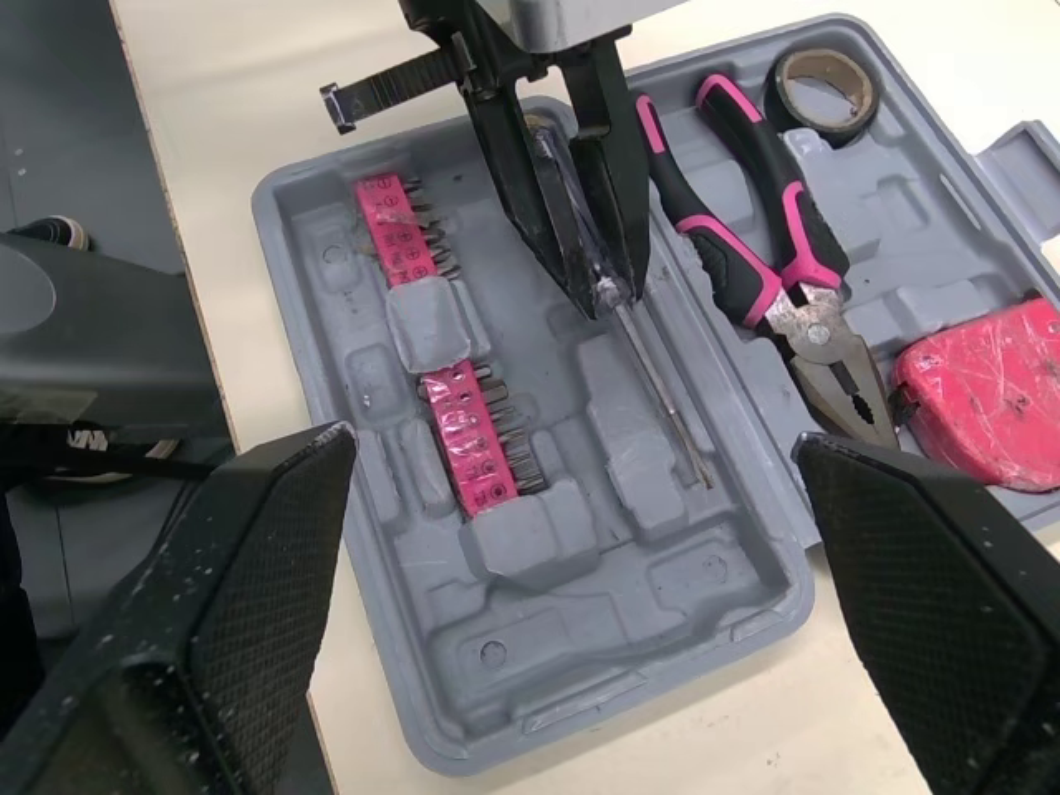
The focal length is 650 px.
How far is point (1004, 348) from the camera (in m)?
0.206
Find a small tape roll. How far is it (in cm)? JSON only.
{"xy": [822, 65], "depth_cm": 25.7}
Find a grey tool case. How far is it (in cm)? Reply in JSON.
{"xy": [535, 620], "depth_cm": 18.7}
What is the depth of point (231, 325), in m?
0.222
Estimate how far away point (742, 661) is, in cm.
18.9
